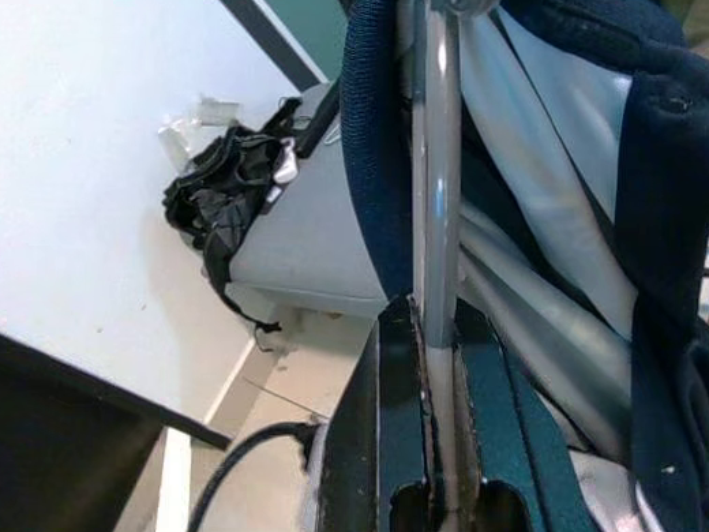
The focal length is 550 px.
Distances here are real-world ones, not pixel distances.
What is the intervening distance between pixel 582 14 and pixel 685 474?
113mm

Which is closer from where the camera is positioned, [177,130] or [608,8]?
[608,8]

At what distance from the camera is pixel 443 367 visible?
0.085 m

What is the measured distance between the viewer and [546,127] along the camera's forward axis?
0.115 metres

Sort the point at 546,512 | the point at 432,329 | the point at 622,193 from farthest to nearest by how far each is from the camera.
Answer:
the point at 622,193 > the point at 432,329 > the point at 546,512

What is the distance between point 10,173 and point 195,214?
1.116 feet

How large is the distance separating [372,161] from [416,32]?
2.9cm

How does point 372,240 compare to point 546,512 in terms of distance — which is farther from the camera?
point 372,240

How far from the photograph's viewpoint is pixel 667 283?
5.04 inches

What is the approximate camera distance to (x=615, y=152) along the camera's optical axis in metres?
0.118

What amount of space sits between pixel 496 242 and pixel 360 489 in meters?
0.077

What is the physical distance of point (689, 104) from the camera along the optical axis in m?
0.112

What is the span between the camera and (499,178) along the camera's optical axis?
0.125 meters

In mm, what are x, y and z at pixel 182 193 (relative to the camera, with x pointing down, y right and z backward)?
(-152, -358, -1155)

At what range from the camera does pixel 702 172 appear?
116 millimetres

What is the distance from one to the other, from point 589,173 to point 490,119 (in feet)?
0.088

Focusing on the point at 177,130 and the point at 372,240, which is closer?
the point at 372,240

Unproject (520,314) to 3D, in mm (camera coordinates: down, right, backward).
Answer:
(12, 40, -132)

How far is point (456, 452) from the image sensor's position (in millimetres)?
76

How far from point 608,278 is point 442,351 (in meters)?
0.063

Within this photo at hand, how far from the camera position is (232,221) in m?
1.144

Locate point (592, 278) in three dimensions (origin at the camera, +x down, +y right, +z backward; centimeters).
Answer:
(0.3, 5.7, -12.9)

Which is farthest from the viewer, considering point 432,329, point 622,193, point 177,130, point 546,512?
point 177,130
